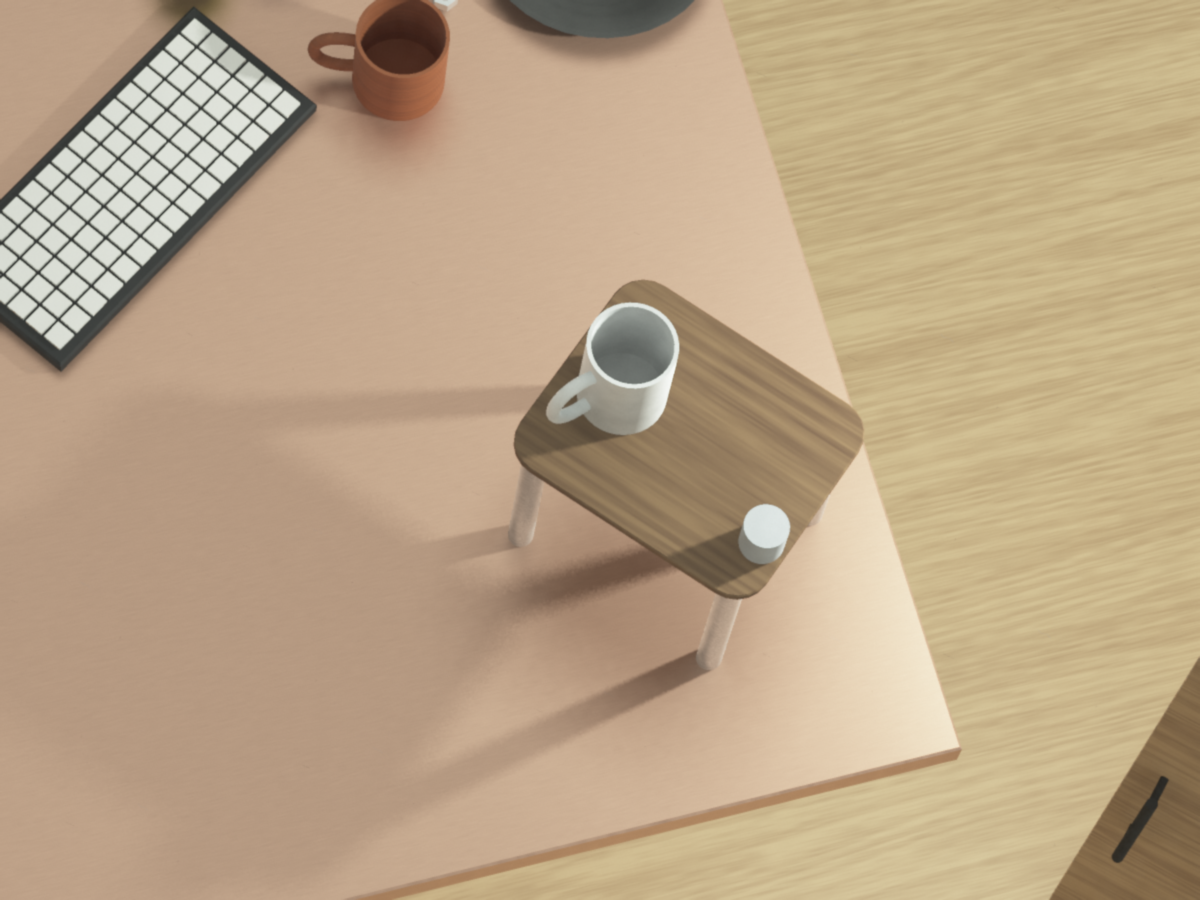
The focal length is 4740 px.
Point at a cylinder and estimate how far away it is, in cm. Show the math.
Pixel: (764, 534)
Opposite edges: (754, 562), (773, 506)
Span in the image = √((773 − 754)² + (562 − 506)²) = 59 px
Real span ≈ 4.3 cm
Distance = focal length × real span / span in the image = 4740 × 4.3 / 59 = 345.5 cm
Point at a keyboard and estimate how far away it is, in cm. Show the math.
Pixel: (137, 183)
Opposite edges: (71, 128), (187, 242)
Span in the image = √((187 − 71)² + (242 − 128)²) = 163 px
Real span ≈ 13.3 cm
Distance = focal length × real span / span in the image = 4740 × 13.3 / 163 = 386.8 cm
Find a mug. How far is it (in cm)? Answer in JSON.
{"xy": [622, 371], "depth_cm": 350.1}
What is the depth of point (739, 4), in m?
4.85
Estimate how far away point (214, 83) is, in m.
3.75
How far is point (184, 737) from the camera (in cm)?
356.8
